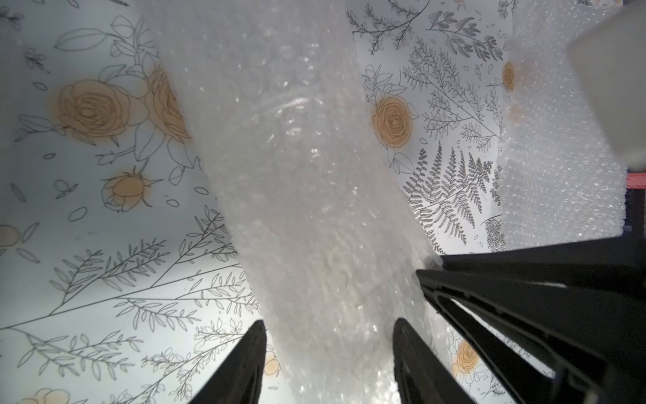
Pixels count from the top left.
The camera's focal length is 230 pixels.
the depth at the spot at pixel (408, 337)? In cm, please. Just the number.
8.0
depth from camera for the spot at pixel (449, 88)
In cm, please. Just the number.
21.5
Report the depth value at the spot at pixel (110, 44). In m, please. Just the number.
0.114
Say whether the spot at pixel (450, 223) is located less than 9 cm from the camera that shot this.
no
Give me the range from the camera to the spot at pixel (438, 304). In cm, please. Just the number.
13.0
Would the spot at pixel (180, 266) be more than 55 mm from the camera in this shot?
yes
